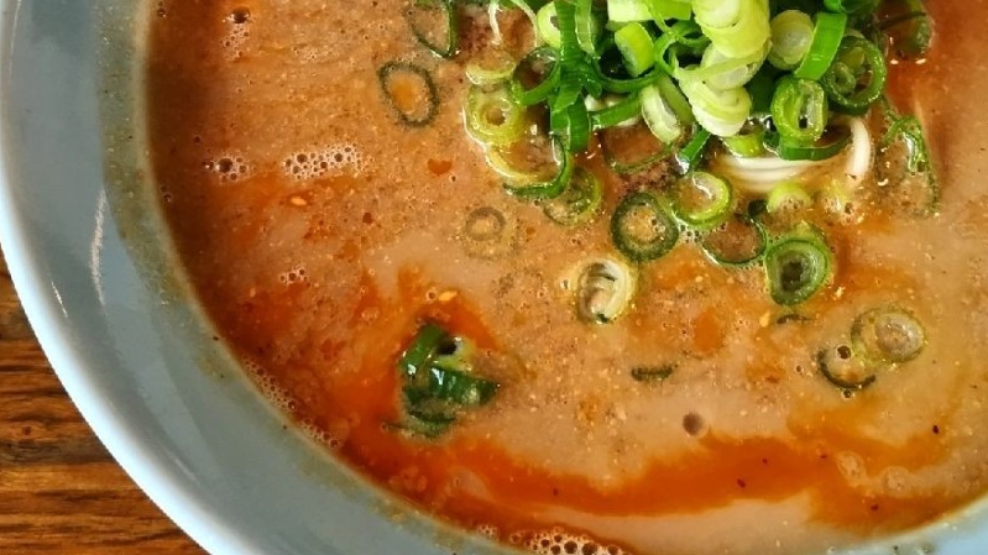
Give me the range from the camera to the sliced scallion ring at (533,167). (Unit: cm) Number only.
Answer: 24
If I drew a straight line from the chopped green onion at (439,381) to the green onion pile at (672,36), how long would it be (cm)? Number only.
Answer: 5
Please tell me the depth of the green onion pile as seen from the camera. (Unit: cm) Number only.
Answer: 23
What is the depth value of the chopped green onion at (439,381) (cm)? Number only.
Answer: 23
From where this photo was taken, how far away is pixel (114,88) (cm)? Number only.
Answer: 24
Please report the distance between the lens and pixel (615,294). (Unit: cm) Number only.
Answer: 23
